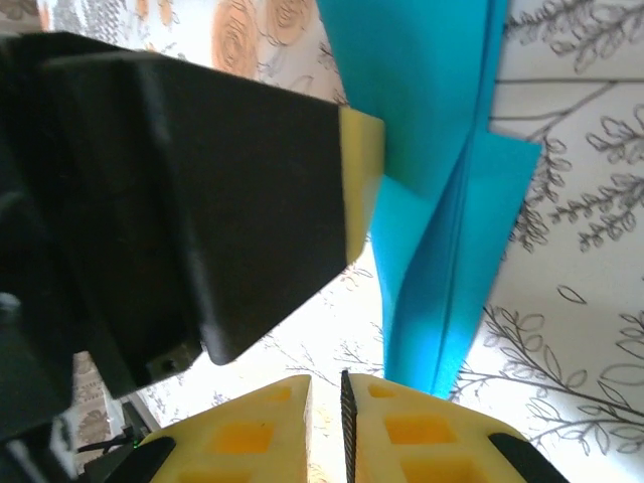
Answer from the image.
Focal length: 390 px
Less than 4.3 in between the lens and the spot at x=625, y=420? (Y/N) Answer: Y.
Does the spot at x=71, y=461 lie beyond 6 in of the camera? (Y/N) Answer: N.
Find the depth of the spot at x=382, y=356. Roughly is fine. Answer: Approx. 5 in.
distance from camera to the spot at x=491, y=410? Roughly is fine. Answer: Approx. 4 in.
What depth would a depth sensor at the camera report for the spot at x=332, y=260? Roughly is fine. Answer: Approx. 3 in.
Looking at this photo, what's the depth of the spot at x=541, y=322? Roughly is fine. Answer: Approx. 3 in.
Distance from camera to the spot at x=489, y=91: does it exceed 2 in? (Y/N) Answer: Y.
